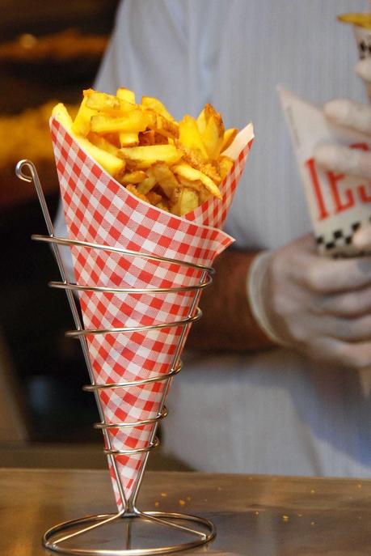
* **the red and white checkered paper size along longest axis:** 24.0 cm
